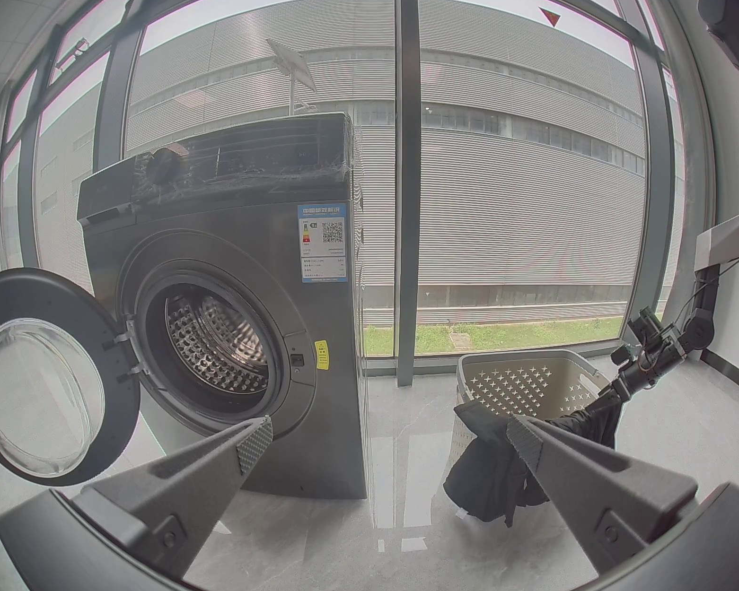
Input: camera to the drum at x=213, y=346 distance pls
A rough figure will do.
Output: Roughly 60 cm
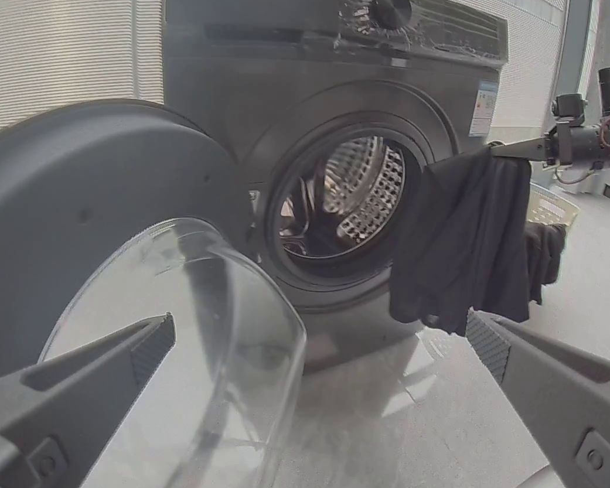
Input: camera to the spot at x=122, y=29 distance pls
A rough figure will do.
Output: Roughly 66 cm
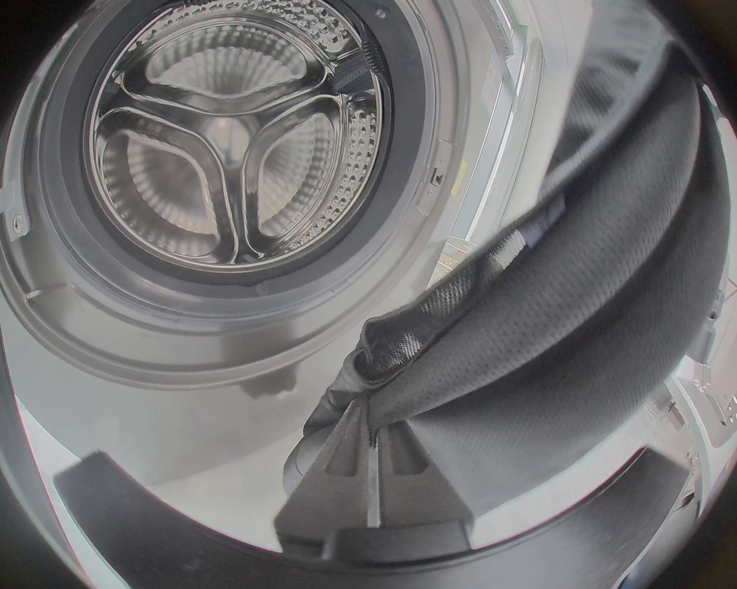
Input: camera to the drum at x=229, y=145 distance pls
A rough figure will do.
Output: Roughly 25 cm
